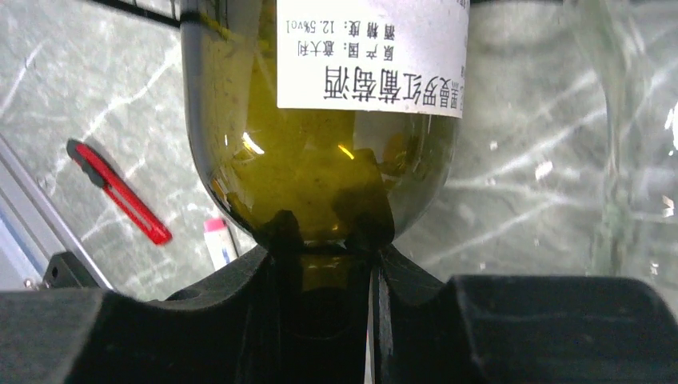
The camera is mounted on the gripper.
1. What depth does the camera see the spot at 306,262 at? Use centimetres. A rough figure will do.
about 10 cm
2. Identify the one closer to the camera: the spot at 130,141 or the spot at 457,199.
the spot at 457,199
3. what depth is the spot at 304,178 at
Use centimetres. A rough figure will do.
about 9 cm
